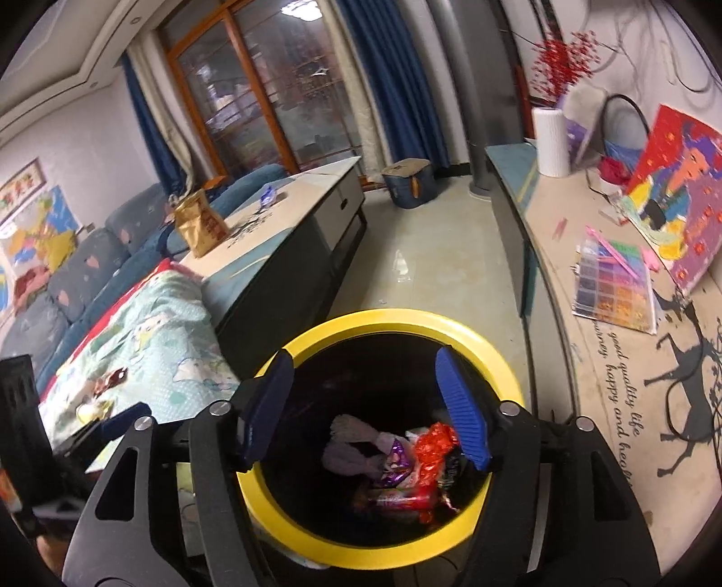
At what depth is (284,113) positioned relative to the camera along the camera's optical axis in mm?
2026

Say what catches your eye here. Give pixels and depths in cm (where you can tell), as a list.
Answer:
- yellow-rimmed bin (397,321): 30.5 cm
- pale tissue wad (349,449): 34.8 cm
- gold bag (198,225): 97.2 cm
- trash bin (316,537)

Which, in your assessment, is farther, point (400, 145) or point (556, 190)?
point (400, 145)

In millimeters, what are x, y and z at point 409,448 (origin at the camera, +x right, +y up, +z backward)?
(69, -226, -342)

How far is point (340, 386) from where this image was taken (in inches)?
13.42

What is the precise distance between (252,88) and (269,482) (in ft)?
8.561

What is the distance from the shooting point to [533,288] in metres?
0.509

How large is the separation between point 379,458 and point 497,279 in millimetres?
850

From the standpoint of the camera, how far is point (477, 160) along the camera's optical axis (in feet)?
4.581

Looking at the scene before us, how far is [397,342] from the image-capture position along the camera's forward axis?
0.315 metres

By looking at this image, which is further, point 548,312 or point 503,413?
point 548,312

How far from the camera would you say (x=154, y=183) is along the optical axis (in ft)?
8.340

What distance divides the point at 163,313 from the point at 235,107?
2541mm

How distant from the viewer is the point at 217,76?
5.884ft

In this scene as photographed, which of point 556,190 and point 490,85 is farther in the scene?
point 490,85

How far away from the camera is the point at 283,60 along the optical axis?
5.506ft

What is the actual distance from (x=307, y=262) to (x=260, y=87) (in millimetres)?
1920

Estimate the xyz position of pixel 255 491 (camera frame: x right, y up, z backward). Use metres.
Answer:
(-0.089, -0.172, -0.176)
